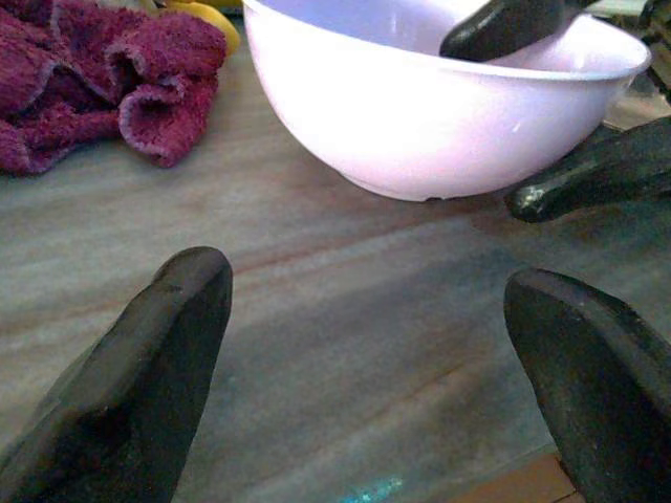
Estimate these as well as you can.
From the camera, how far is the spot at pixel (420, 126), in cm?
11.6 cm
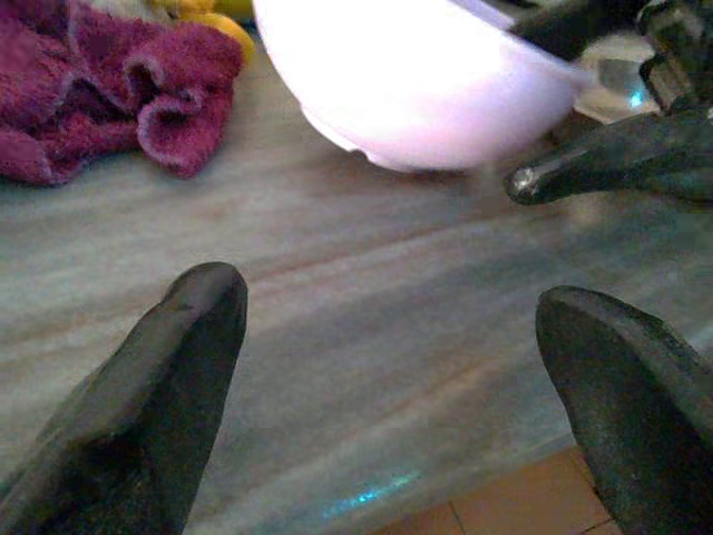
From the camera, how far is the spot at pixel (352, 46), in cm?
13.1 cm
